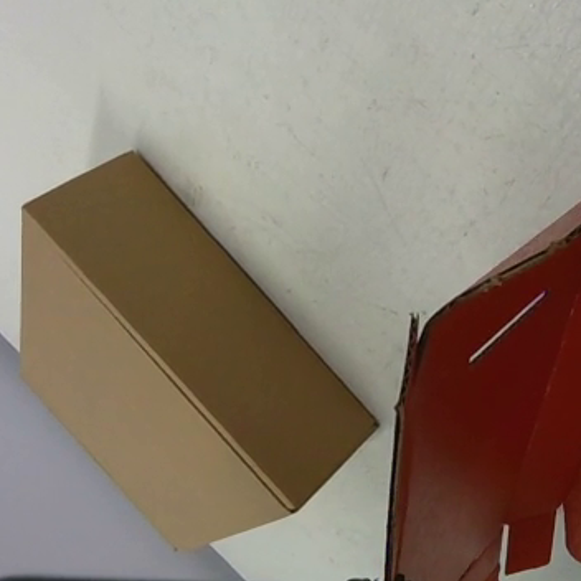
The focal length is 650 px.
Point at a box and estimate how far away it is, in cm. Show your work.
Pixel: (155, 352)
Opposite edges: (25, 205), (296, 507)
Apparent size = sqrt((296 - 25)^2 + (507 - 205)^2) = 406 px
Actual size ≈ 17.6 cm
Depth = focal length * actual size / apparent size = 650 * 17.6 / 406 = 28.2 cm
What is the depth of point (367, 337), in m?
0.299
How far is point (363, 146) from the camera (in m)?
0.225
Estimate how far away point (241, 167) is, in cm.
28.1
